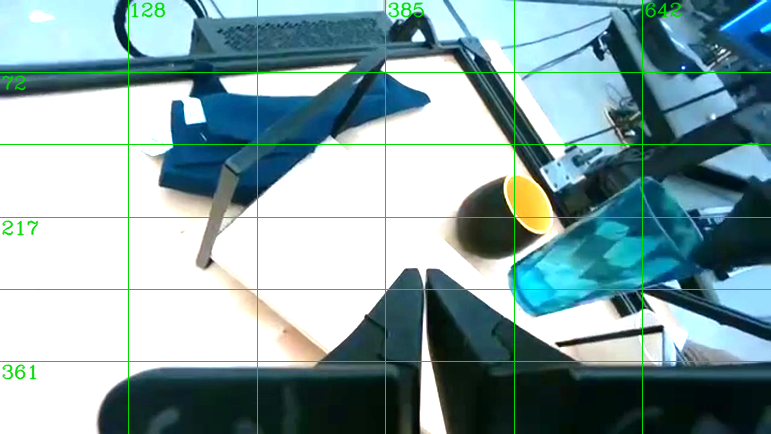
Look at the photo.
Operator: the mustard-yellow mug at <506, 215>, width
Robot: 13.3 centimetres or so.
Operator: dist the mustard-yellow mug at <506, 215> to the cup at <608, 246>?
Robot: Best guess: 15.5 centimetres.
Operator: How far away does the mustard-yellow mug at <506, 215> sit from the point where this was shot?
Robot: 47.9 centimetres or so.
